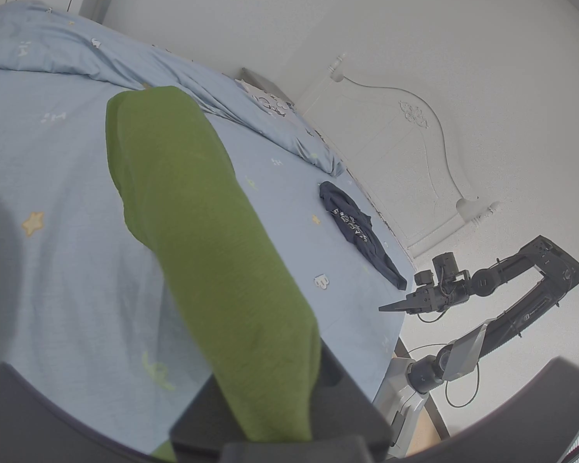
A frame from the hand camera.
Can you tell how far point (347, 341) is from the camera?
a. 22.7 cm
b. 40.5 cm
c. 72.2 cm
b

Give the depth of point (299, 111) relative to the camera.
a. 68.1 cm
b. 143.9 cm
b

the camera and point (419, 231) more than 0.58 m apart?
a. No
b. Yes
b

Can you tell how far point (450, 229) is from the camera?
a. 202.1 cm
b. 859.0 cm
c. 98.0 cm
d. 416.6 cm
c

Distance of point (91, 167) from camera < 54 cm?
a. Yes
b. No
a

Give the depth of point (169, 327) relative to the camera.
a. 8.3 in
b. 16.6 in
a

